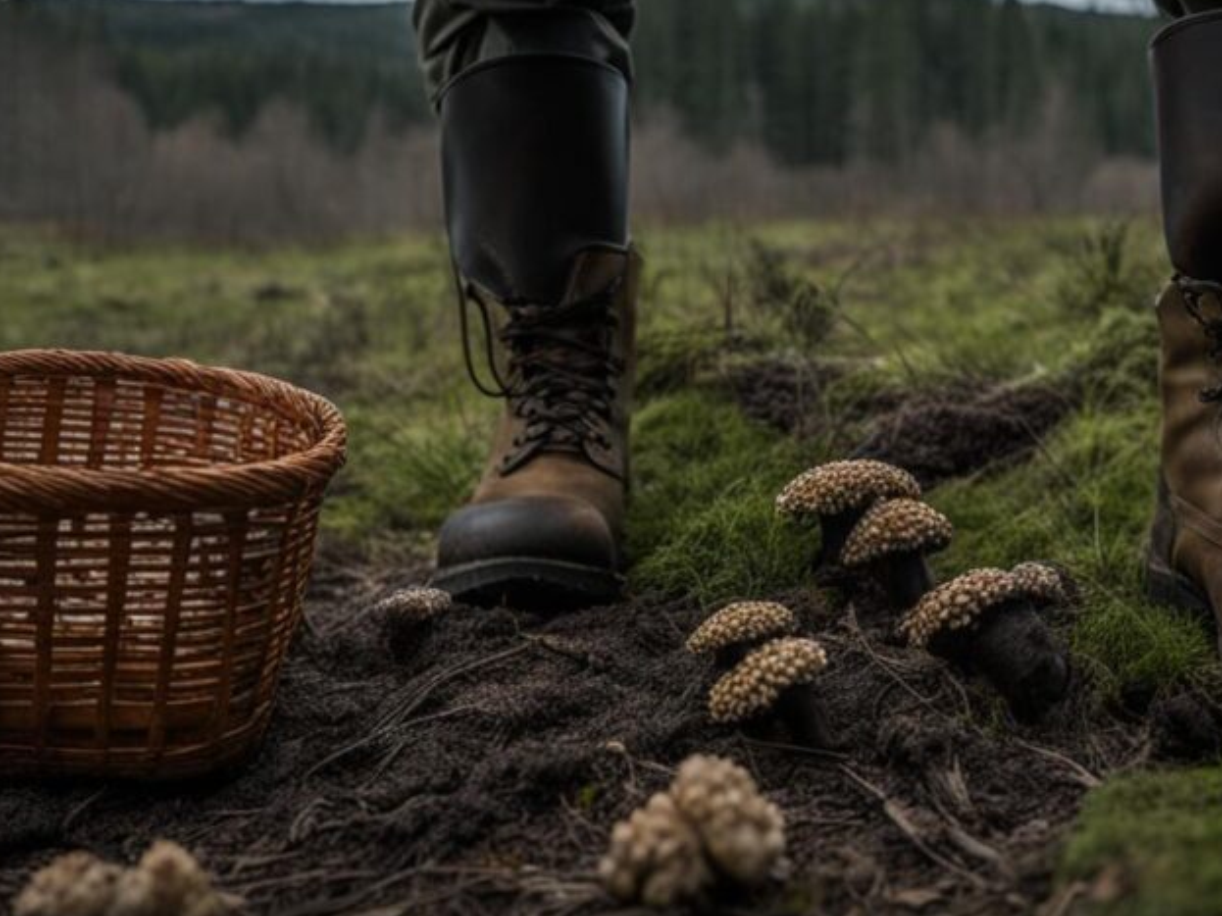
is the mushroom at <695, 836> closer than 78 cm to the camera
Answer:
yes
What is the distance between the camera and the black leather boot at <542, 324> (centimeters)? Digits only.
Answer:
81.3
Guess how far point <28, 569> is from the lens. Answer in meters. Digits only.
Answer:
0.527
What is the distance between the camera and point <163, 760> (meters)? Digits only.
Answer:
0.561
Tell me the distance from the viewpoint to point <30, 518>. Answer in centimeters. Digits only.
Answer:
52.3
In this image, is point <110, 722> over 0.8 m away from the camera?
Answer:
no
